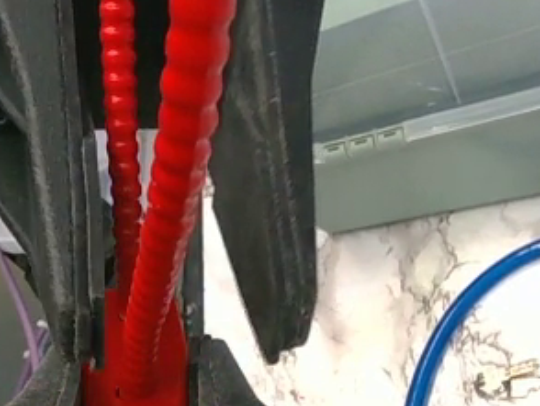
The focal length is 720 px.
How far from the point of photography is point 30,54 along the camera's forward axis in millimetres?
108

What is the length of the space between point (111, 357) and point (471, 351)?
41.0 centimetres

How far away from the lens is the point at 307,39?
0.403ft

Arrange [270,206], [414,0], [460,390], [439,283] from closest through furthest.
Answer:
1. [270,206]
2. [414,0]
3. [460,390]
4. [439,283]

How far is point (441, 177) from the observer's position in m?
0.530

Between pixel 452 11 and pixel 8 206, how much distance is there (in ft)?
1.173

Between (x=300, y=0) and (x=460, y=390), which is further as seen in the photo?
(x=460, y=390)

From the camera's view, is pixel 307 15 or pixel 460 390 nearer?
pixel 307 15

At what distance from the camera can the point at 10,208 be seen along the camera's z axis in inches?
5.41

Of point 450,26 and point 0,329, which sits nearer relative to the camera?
point 450,26

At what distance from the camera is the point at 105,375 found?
114 mm

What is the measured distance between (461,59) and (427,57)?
0.020 m

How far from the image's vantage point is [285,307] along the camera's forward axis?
11.1 cm

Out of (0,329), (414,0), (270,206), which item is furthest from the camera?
(0,329)

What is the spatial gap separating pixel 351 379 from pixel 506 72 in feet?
0.740

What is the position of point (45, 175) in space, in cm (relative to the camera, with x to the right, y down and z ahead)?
(-3.3, -0.4, 10.4)

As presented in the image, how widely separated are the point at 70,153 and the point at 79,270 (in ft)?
0.058

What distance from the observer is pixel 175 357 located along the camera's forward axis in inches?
4.70

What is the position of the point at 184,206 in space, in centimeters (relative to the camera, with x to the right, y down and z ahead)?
(-1.0, 0.0, 8.0)

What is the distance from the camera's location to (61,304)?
0.333 ft

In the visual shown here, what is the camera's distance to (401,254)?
0.570 metres

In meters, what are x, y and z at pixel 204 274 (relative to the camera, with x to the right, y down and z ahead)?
(-0.060, 0.066, 0.657)

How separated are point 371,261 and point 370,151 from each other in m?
0.114
